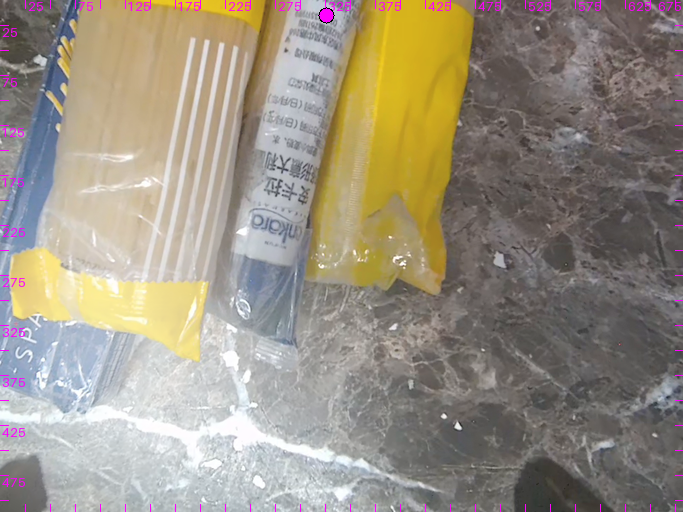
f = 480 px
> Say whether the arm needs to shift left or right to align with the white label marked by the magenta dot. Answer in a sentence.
With respect to the fingers, the white label marked by the magenta dot is located on the right.
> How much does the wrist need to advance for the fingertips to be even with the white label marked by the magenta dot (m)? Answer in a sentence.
Ignoring sideways offset, the white label marked by the magenta dot is ahead of the fingertips along the tool axis by 0.149 meters.
